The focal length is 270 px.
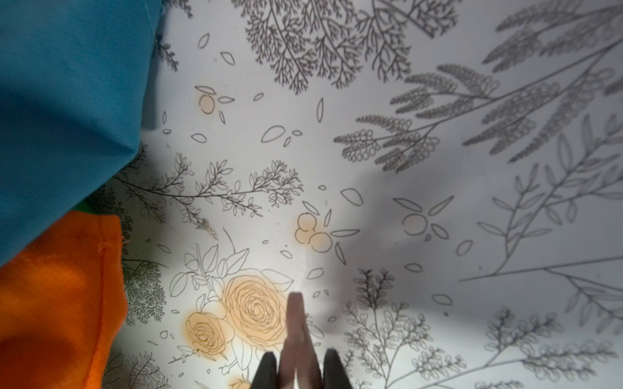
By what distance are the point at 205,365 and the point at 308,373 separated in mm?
108

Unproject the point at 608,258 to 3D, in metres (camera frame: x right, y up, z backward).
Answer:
(0.088, -0.018, -0.085)

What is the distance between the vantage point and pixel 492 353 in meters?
0.10

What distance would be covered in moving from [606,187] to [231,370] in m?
0.17

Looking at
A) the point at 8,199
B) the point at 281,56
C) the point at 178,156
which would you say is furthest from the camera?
the point at 178,156

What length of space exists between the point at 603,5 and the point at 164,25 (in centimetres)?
13.9

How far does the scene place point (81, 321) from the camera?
8.2 centimetres

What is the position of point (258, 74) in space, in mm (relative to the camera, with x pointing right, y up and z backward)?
(-20, 42, -104)

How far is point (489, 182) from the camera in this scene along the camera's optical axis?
8.9cm

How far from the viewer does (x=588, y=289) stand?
3.45 inches

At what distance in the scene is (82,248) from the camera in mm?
87

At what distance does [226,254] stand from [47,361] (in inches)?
2.72

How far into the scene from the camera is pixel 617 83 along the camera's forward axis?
0.08m

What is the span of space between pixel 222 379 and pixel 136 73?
15.3 cm

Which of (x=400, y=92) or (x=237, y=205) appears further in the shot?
(x=237, y=205)

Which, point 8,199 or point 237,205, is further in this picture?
point 237,205

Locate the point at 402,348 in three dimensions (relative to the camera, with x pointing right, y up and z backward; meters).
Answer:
(0.037, -0.060, -0.111)

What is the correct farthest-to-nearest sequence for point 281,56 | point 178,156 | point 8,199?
point 178,156
point 281,56
point 8,199

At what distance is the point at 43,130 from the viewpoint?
0.09 m

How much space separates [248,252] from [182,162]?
0.05m

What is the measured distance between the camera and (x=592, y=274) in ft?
0.28

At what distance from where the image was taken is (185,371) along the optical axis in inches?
6.30

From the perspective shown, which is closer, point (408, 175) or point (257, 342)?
point (408, 175)
